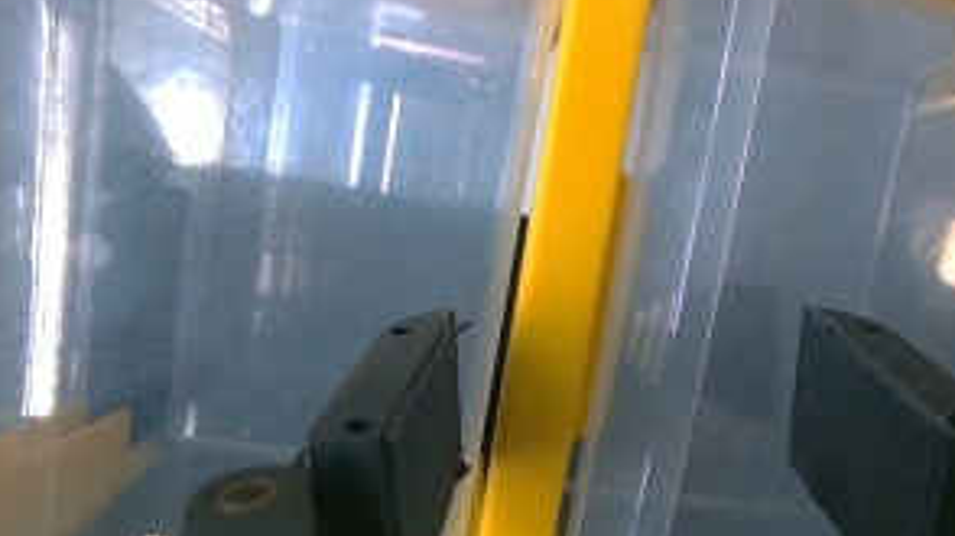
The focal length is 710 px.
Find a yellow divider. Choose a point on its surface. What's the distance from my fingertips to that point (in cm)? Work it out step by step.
Where the fingertips would meet: pixel (635, 359), depth ≈ 11.4 cm
Yellow divider: pixel (557, 313), depth ≈ 10.4 cm
Ahead = object depth − fingertip depth = 10.4 − 11.4 = -1.0 cm
Right of the fingertips ≈ -1.2 cm
Down from the fingertips ≈ -0.7 cm
Distance = √(ahead² + right² + down²) = √((-1.0)² + (-1.2)² + (-0.7)²) = 1.7 cm
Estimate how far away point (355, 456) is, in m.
0.072
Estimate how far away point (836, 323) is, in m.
0.096
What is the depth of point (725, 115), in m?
0.099
